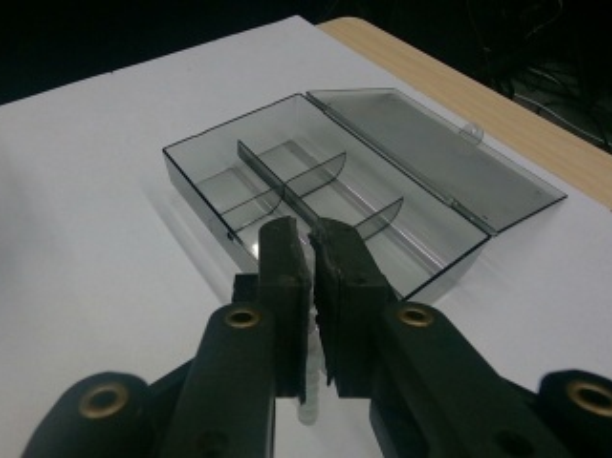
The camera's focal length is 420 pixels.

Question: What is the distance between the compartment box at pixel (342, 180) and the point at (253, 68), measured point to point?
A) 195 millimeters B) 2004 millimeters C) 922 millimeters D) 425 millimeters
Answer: A

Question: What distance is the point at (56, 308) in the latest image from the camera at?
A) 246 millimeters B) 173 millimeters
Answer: A

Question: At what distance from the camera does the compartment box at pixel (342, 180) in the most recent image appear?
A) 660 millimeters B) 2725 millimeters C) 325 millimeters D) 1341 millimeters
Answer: C

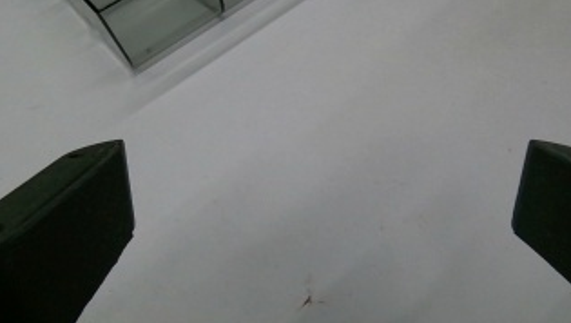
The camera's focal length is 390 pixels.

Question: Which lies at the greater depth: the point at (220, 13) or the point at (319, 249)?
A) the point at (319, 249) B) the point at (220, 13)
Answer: B

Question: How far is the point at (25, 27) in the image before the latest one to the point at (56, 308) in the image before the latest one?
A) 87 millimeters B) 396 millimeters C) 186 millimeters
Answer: B

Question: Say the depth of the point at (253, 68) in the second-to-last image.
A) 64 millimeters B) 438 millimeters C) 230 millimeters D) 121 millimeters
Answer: B

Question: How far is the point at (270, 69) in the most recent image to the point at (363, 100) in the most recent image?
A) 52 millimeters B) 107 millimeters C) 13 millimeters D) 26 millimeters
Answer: A

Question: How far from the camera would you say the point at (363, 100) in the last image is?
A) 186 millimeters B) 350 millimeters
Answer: A

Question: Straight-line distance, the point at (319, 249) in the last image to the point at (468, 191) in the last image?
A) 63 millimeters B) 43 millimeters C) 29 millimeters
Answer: A

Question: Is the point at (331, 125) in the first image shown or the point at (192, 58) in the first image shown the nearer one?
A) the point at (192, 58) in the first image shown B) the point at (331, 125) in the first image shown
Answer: B

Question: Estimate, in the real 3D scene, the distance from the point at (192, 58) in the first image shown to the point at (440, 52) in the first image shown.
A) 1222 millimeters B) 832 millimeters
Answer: A

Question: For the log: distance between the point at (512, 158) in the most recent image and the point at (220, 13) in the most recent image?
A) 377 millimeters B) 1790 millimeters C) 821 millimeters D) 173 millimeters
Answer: D

